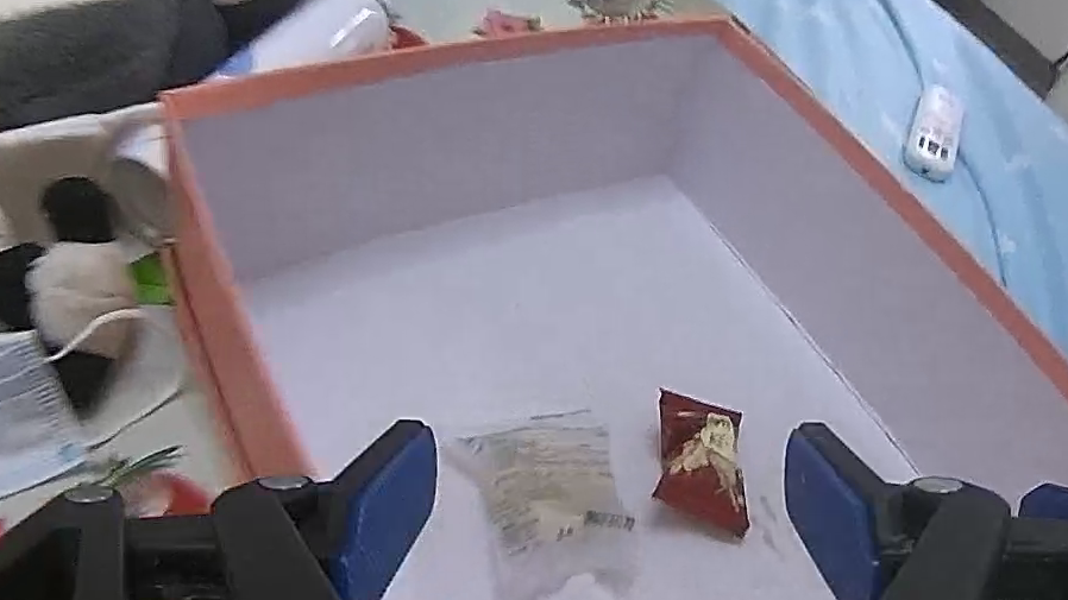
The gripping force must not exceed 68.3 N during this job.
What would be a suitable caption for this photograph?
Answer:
A gripper approaching two packets in a box
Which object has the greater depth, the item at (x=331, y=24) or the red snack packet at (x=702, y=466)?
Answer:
item at (x=331, y=24)
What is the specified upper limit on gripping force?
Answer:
68.3 N
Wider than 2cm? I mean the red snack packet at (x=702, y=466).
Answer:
yep
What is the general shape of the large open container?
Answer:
Rectangular
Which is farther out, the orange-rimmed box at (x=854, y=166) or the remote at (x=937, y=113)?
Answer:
remote
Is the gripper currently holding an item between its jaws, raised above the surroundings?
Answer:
No, it is not.
